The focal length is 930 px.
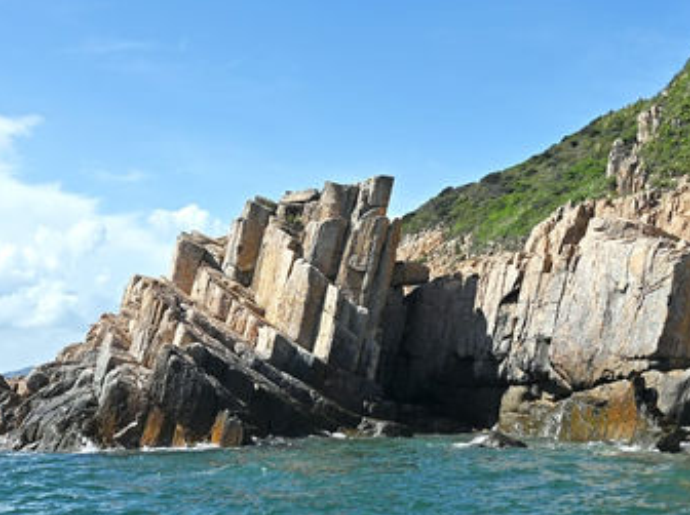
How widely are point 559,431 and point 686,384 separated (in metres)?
5.96

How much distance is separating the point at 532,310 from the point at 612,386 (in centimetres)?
860

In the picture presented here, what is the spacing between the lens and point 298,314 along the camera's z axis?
46.8 m

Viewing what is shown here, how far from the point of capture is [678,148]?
71210 millimetres

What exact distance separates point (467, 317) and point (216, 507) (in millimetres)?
29158

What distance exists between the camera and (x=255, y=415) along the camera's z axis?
4229cm

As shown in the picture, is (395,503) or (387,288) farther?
(387,288)

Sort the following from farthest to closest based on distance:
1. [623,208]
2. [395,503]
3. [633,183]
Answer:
[633,183], [623,208], [395,503]

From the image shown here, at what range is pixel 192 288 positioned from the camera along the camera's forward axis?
2022 inches

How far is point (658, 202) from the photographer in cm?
5963

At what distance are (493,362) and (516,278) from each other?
475 cm

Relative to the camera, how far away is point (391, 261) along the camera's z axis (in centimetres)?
5117

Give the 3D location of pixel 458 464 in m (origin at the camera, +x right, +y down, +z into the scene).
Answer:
(4.09, 7.38, 33.12)

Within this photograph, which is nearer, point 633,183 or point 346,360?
point 346,360

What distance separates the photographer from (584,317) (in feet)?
147

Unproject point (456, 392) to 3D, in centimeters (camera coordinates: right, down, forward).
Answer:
(635, 765, 5232)

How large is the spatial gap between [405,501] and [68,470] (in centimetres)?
1394

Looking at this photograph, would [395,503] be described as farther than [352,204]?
No

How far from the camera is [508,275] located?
50.8 meters

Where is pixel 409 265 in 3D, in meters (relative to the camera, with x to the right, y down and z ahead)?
(3.95, 0.50, 56.04)

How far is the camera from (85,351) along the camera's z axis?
163 ft

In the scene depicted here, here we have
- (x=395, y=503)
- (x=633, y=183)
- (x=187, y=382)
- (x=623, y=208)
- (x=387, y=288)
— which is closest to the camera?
(x=395, y=503)

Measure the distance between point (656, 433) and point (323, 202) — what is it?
2322cm
